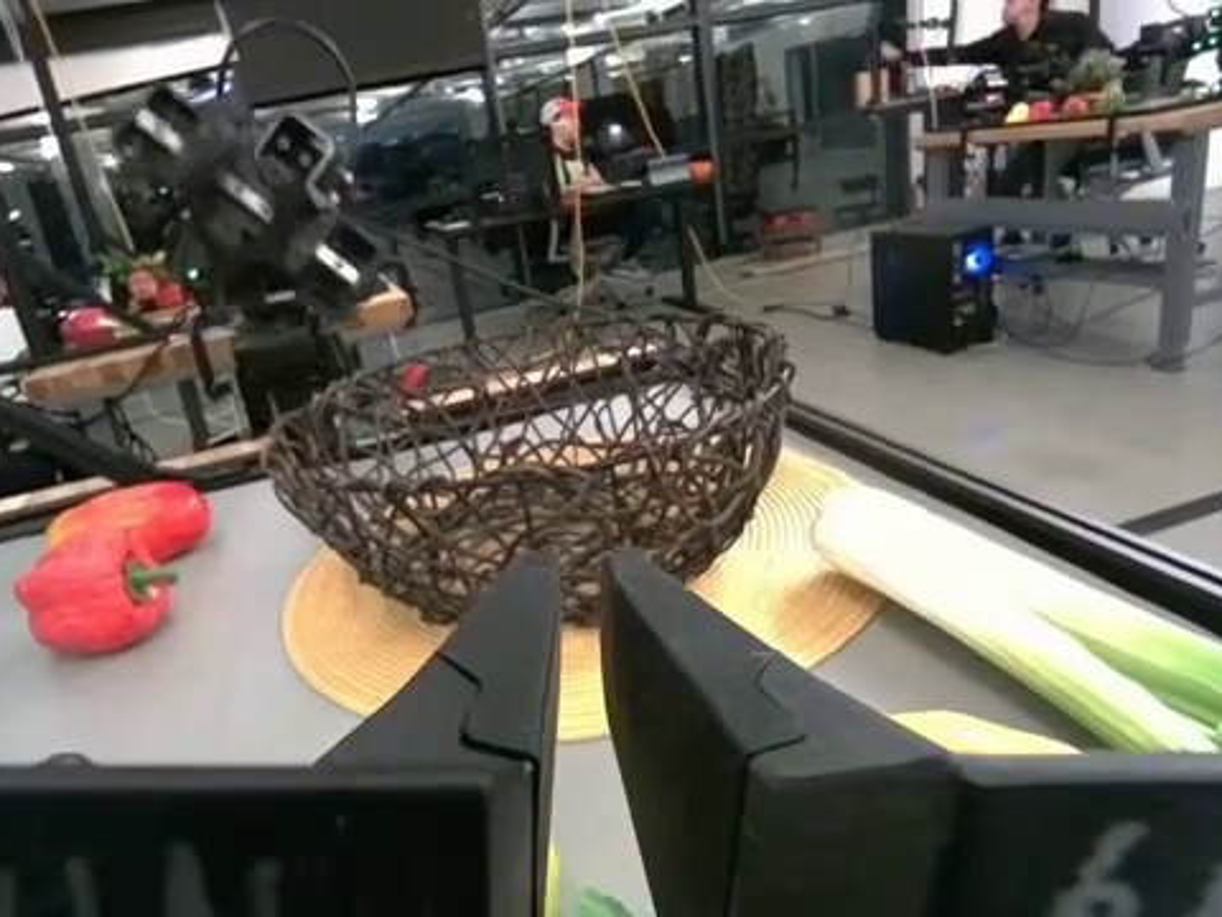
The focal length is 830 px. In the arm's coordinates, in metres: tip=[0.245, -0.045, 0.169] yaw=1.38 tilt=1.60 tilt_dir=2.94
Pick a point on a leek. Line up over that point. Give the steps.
Leek: at (968, 584)
Going straight down, the gripper lands: below the picture
Offset right in the picture ≈ 0.169 m
Offset up in the picture ≈ 0.227 m
Picture right, in the arm's axes = (cos(yaw), sin(yaw)) = (cos(1.38), sin(1.38)) = (0.190, 0.982)
Picture up, in the arm's axes = (-sin(yaw), cos(yaw)) = (-0.982, 0.190)
Move = offset right × picture right + offset up × picture up = 0.169 × (0.190, 0.982) + 0.227 × (-0.982, 0.190) = (-0.191, 0.209) m
New position = tip + move = (0.245, -0.045) + (-0.191, 0.209) = (0.054, 0.164) m
Length of the move = √((-0.191)² + 0.209²) = 0.283 m
Lined up to begin with (within 0.02 m)? 0.283 ≥ 0.02, so no
